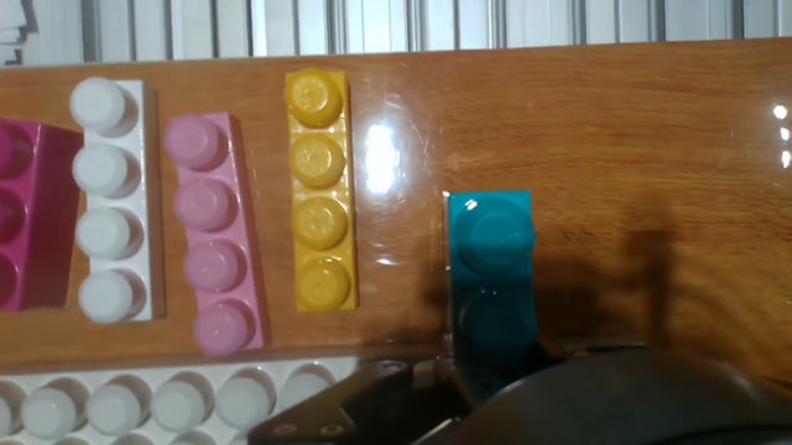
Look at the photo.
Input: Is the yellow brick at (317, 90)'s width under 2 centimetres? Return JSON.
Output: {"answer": false}
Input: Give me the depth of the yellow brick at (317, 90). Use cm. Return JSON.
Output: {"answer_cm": 27}
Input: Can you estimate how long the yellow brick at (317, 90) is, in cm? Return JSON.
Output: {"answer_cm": 12}
